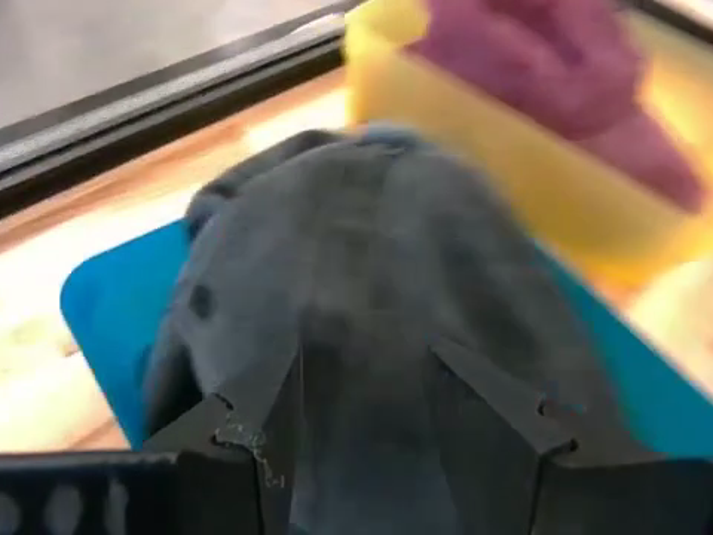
Shift needed to aim at the blue bin at 642,373, excluding any forward motion? [centimeters] 12.4 cm to the right and 5.4 cm down, roughly.
How far away along the pointing direction is the yellow bin at 609,228 from the gripper fingertips? [centimeters] About 16.3 cm along the axis.
How far away along the pointing direction is the blue bin at 642,373 from the gripper fingertips? [centimeters] I'd say 7.9 cm.
Is the yellow bin at 609,228 sitting left or right of the fingertips? For the yellow bin at 609,228, it's right.
